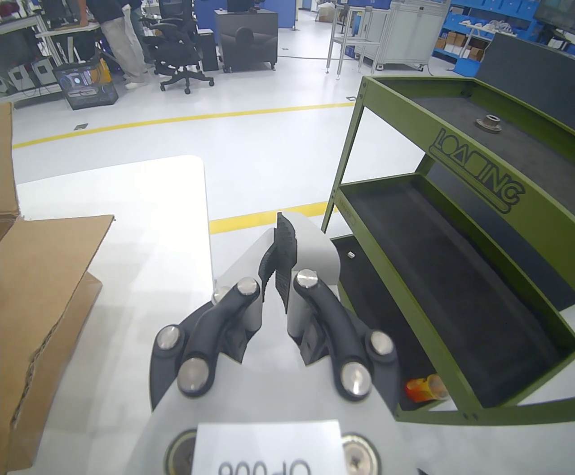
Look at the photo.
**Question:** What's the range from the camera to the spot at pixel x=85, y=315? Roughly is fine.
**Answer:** It's about 30 cm away.

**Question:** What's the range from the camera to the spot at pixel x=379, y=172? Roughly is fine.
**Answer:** It's about 153 cm away.

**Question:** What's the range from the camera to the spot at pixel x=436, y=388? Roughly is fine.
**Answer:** It's about 53 cm away.

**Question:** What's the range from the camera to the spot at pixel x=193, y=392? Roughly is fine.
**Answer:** It's about 5 cm away.

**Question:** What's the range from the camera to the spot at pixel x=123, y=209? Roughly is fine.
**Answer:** It's about 44 cm away.

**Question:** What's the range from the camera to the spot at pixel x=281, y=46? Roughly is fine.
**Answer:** It's about 367 cm away.

